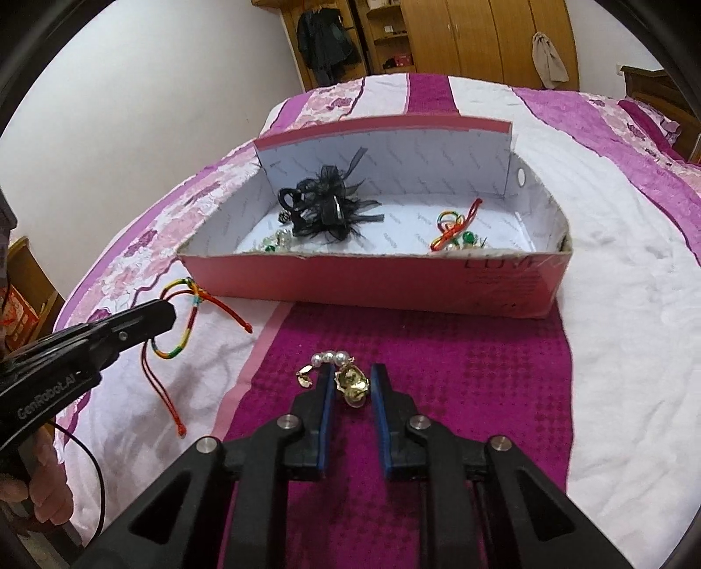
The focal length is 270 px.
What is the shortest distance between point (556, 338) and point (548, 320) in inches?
0.54

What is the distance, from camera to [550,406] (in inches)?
3.77

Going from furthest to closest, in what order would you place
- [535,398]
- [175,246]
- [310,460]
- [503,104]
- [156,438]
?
[503,104] > [175,246] > [156,438] > [535,398] > [310,460]

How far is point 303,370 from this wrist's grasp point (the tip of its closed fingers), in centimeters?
2.7

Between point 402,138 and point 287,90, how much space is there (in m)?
3.012

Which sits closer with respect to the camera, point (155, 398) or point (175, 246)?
point (155, 398)

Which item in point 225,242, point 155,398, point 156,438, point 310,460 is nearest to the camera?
point 310,460

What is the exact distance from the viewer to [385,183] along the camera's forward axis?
0.261 m

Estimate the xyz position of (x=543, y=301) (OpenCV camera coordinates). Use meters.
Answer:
(0.110, -0.001, 0.125)

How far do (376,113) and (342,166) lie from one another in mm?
659

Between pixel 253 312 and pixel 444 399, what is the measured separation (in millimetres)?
139

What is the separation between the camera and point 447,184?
9.48 inches

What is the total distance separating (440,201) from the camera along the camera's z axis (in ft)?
0.782

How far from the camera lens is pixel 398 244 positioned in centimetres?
20.0

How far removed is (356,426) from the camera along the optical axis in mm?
115

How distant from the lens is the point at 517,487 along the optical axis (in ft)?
0.147

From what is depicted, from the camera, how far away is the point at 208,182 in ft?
1.606

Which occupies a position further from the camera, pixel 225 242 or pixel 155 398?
pixel 225 242

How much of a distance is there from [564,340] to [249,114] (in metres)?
2.624

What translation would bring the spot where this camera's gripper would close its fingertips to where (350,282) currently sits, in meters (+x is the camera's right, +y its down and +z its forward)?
(-0.001, -0.048, 0.019)

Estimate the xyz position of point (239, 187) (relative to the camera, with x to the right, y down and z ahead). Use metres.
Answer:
(-0.116, -0.122, 0.245)

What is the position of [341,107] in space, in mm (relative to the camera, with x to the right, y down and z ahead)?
(-37, -758, 834)

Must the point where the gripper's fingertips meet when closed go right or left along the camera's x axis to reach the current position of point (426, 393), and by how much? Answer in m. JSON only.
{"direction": "right", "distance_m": 0.035}

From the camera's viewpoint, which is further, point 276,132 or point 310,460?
point 276,132

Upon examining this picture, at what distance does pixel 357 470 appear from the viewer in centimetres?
10.1

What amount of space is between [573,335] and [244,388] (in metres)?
0.195

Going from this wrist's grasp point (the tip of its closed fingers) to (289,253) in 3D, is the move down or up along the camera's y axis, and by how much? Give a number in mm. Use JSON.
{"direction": "up", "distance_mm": 64}
